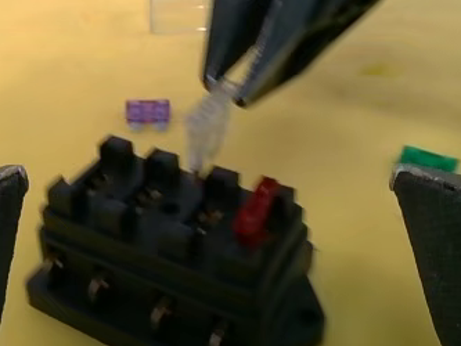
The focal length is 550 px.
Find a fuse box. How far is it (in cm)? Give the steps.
Position in the image: (172, 273)
Edges: (47, 195), (322, 326)
Apparent span = √((322 - 47)² + (326 - 195)²) = 305 px
Real span ≈ 7.8 cm
Depth = focal length × real span / apparent span = 550 × 7.8 / 305 = 14.1 cm
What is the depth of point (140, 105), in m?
0.234
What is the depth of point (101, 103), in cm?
25.1
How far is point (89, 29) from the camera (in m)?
0.326
